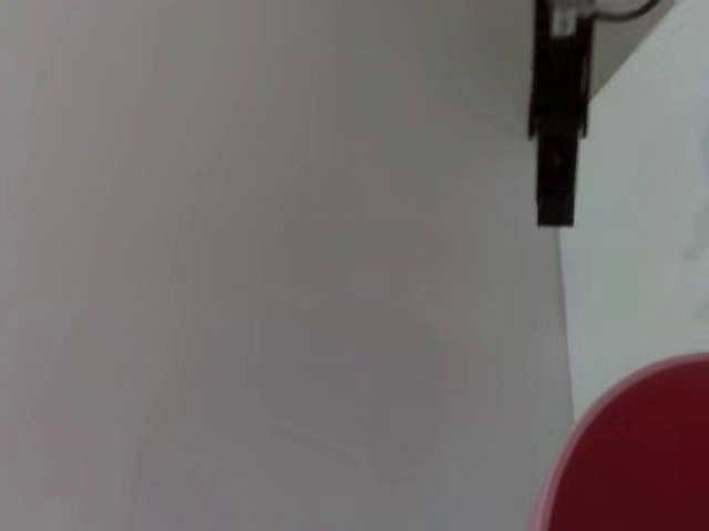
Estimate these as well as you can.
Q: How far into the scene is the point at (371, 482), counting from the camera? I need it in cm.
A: Approximately 49.1 cm.
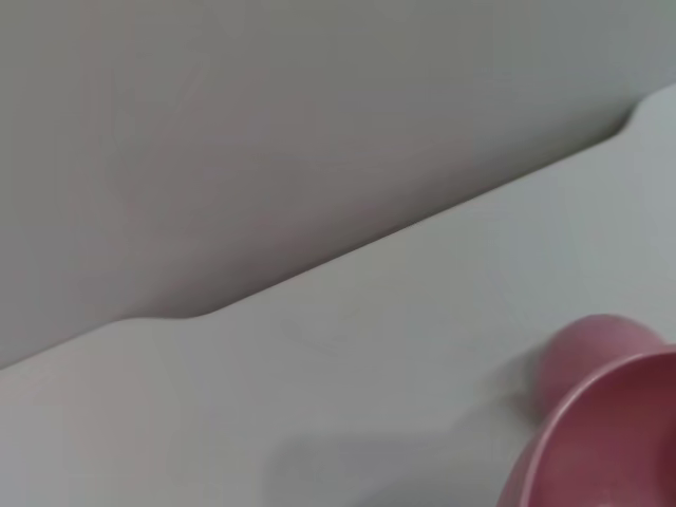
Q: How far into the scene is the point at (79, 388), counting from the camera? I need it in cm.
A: Approximately 35.9 cm.
